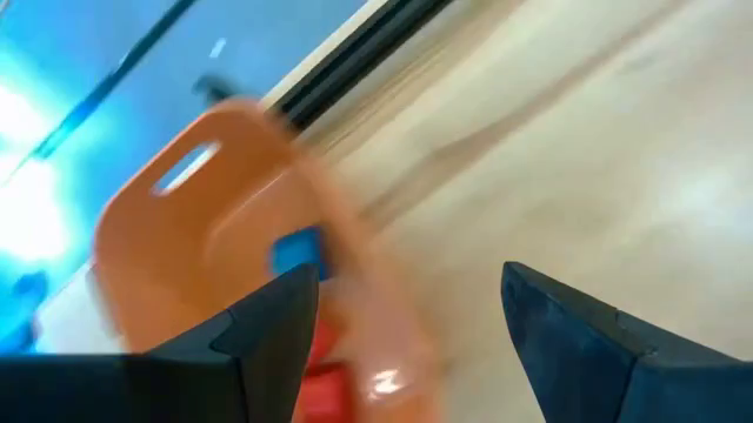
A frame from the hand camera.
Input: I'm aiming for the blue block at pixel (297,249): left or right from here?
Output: Left
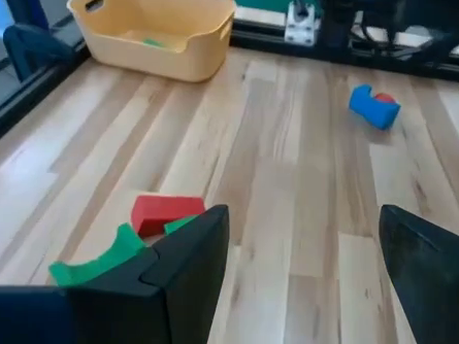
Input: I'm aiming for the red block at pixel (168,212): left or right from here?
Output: Left
